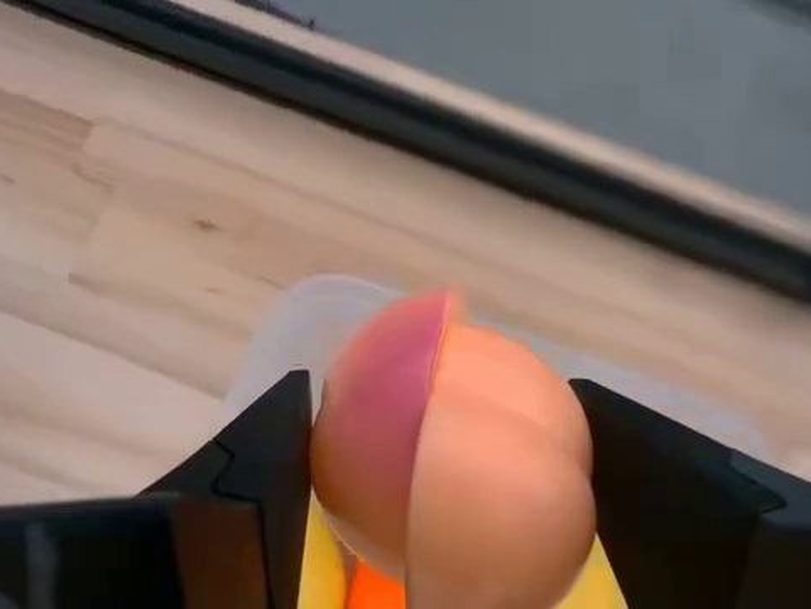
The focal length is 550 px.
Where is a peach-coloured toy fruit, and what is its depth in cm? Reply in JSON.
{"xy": [451, 442], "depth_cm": 8.0}
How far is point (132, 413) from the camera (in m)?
0.229
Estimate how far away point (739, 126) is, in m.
0.335
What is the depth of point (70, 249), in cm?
23.9
